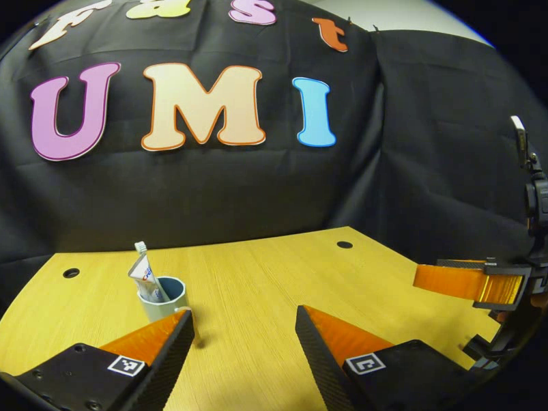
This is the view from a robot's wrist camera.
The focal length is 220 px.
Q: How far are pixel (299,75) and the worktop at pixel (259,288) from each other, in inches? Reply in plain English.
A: The segment joining pixel (299,75) and the worktop at pixel (259,288) has a length of 29.3 inches.
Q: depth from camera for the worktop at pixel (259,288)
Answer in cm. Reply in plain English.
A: The worktop at pixel (259,288) lies at roughly 44.0 centimeters from the camera.
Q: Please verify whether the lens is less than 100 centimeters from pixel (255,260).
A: yes
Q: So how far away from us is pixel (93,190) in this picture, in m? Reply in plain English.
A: The estimated depth of pixel (93,190) from the camera is 0.432 meters.
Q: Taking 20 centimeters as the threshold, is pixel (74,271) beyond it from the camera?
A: yes
